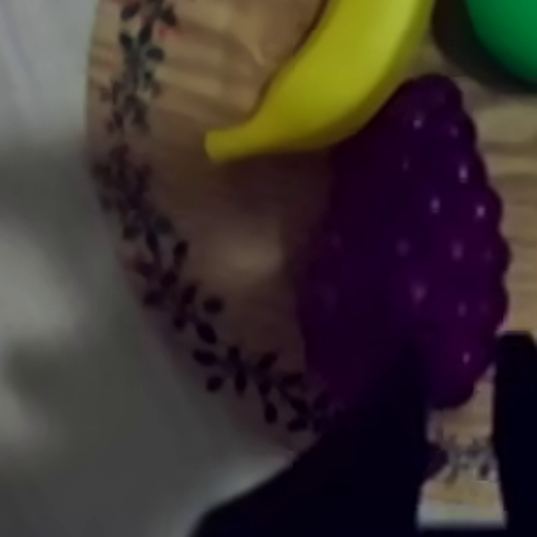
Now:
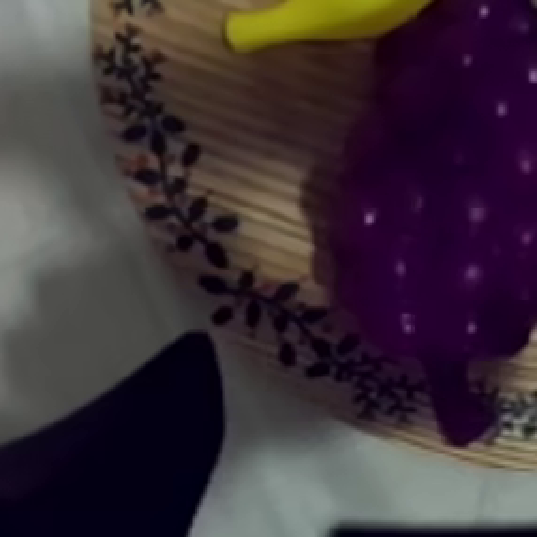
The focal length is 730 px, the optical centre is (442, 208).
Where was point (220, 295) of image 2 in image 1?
[211, 367]
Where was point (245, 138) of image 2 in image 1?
[226, 234]
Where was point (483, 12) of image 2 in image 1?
[417, 123]
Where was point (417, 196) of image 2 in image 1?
[367, 281]
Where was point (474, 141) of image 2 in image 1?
[412, 233]
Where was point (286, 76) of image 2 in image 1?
[258, 179]
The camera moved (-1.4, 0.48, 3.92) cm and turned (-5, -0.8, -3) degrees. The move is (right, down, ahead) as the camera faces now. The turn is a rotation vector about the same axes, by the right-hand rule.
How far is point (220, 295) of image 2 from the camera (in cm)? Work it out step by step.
Match in image 1: (211, 367)
Lens distortion: too large to triangulate
Depth by eye ≈ 22.0 cm
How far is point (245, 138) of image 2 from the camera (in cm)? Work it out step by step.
Match in image 1: (226, 234)
Lens distortion: too large to triangulate
Depth by eye ≈ 22.0 cm
